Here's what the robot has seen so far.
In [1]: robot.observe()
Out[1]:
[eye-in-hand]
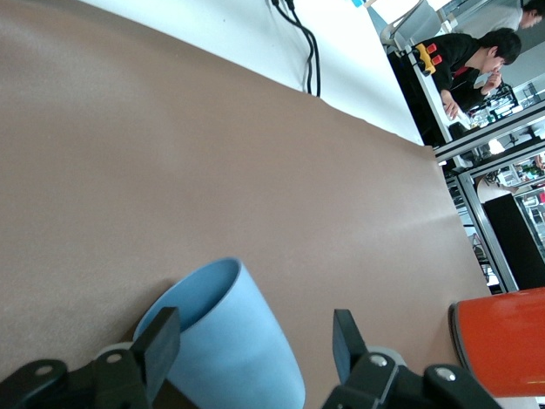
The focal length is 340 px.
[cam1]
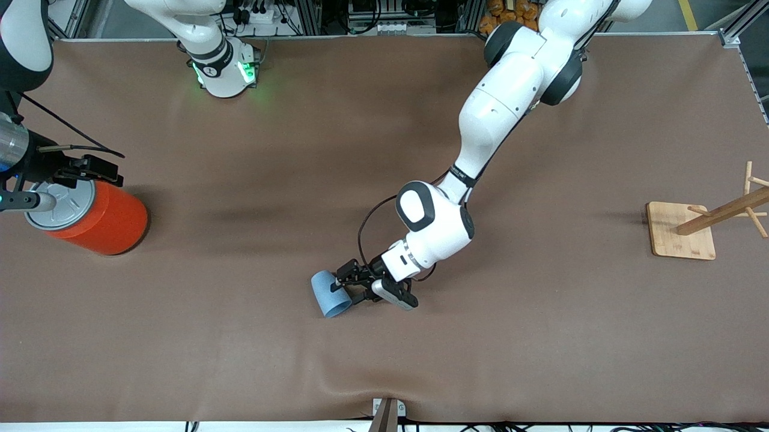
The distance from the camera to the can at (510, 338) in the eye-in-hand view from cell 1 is 56.4 cm.
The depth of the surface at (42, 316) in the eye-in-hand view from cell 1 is 18.3 cm.
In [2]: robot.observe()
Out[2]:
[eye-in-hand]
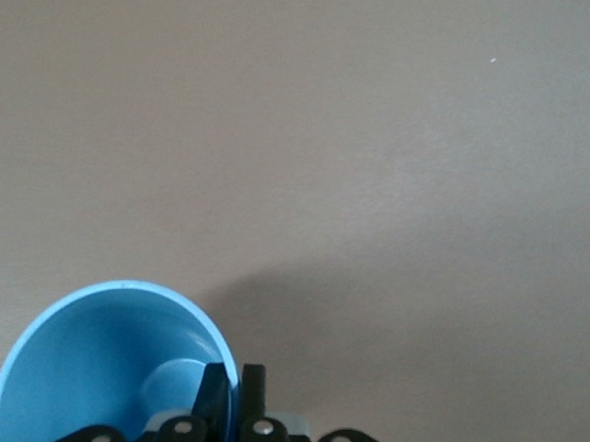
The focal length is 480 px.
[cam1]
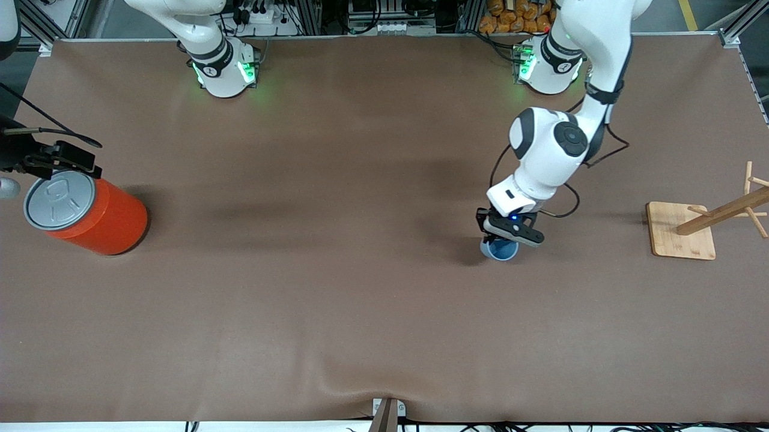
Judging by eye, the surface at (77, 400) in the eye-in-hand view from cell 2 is 16.4 cm from the camera.
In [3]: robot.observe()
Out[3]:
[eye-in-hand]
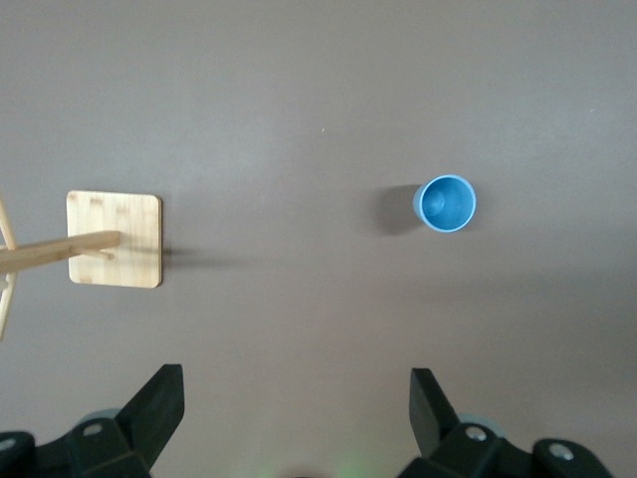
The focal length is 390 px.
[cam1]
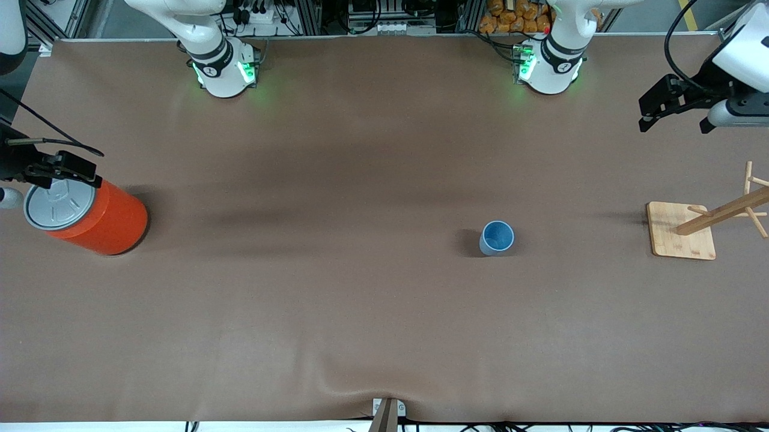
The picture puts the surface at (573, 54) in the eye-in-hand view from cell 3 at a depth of 60.4 cm.
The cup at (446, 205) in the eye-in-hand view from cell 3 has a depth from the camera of 63.2 cm.
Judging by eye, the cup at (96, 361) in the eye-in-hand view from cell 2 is 17.2 cm from the camera.
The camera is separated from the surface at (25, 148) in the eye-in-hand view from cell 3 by 64.9 cm.
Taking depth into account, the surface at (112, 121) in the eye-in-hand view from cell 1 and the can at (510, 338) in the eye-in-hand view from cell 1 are 67.8 cm apart.
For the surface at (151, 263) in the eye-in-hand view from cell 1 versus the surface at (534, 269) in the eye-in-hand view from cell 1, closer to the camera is the surface at (151, 263) in the eye-in-hand view from cell 1.
